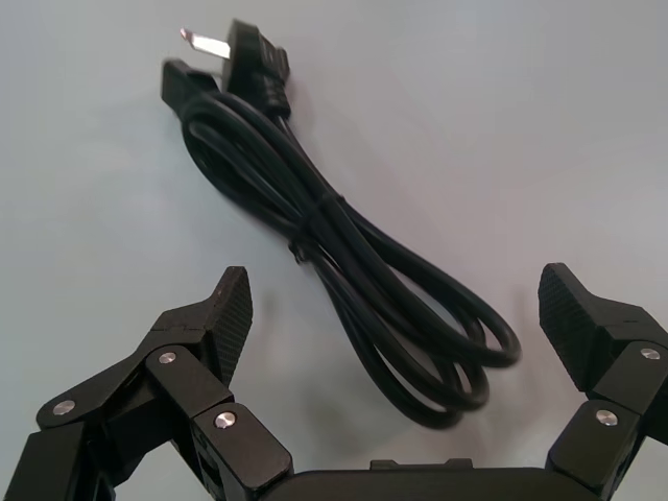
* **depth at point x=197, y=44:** 24.0 cm.
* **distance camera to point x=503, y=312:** 18.9 cm.
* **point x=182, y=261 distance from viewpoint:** 23.0 cm.
